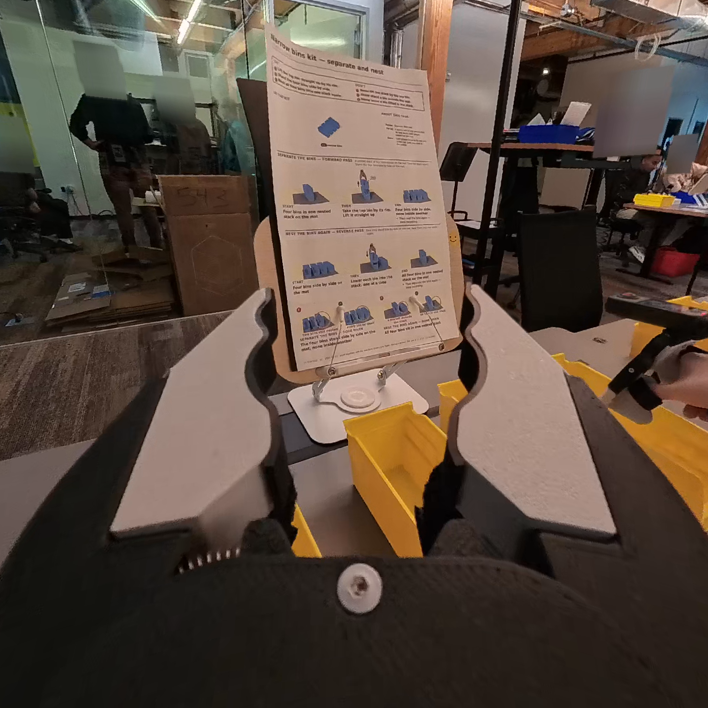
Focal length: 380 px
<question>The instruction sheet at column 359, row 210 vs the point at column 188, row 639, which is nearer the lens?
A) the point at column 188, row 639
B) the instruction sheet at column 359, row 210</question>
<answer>A) the point at column 188, row 639</answer>
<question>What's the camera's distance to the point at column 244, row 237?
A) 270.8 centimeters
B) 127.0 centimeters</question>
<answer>A) 270.8 centimeters</answer>
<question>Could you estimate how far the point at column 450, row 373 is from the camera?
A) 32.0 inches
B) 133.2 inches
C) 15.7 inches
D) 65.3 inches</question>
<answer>A) 32.0 inches</answer>
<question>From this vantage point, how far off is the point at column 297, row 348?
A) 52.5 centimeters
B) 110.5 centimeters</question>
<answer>A) 52.5 centimeters</answer>
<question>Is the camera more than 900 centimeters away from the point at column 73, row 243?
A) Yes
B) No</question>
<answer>B) No</answer>
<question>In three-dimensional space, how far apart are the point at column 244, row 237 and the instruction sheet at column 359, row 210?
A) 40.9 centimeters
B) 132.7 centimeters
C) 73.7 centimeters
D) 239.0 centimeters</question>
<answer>D) 239.0 centimeters</answer>
